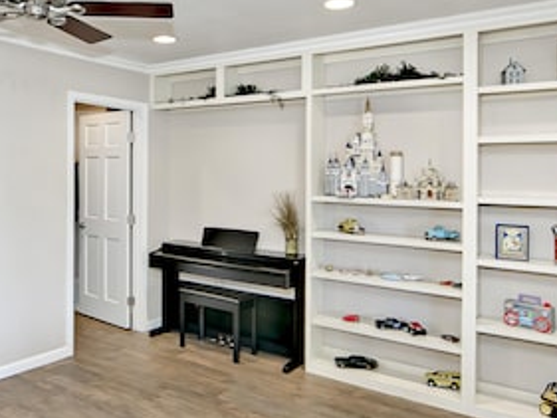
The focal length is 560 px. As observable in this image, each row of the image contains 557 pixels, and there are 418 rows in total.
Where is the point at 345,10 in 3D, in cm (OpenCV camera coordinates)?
(39, -122, 357)

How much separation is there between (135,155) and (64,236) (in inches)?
43.9

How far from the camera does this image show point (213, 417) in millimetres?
3449

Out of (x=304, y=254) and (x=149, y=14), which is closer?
(x=149, y=14)

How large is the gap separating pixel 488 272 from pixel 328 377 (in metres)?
1.35

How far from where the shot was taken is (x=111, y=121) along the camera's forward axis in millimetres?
5260

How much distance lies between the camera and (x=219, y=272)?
16.3 feet

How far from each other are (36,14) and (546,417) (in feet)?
11.7

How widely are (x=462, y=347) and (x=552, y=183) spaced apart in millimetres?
1162

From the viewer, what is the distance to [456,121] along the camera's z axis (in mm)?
4012

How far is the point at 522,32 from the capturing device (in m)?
3.75

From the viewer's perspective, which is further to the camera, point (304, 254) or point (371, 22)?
point (304, 254)

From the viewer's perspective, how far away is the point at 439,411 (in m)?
3.77

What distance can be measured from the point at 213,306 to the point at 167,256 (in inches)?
27.6

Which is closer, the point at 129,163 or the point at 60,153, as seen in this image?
the point at 60,153

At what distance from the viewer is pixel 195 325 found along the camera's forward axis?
202 inches

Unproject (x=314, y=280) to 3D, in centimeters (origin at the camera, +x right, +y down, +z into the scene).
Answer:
(25, 55, 437)

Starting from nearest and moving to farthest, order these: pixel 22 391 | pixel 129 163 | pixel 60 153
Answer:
1. pixel 22 391
2. pixel 60 153
3. pixel 129 163

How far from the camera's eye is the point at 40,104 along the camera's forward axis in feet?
13.6

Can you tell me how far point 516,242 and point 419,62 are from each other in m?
1.40

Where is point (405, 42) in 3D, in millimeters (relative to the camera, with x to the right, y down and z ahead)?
(837, -1134, 4011)

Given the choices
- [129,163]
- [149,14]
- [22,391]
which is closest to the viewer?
[149,14]

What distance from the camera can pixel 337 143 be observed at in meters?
4.48
